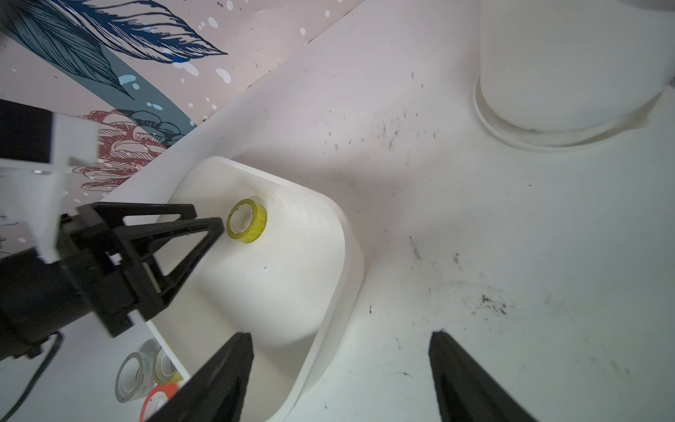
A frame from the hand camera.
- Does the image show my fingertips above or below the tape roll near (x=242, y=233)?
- Below
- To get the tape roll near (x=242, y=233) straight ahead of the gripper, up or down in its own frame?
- Down
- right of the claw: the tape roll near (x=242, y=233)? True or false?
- False
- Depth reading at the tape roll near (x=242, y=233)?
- 27.8 centimeters
